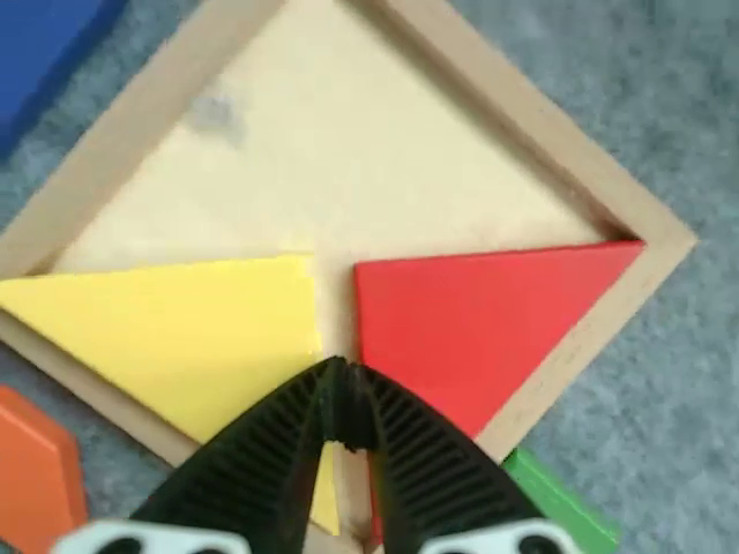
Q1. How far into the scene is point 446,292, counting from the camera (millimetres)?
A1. Approximately 117 mm.

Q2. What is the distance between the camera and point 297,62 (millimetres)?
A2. Approximately 118 mm.

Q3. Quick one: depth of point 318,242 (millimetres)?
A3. Approximately 122 mm.

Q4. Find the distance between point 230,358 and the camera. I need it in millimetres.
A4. Approximately 114 mm.

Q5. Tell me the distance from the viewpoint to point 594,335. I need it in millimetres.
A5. Approximately 122 mm.

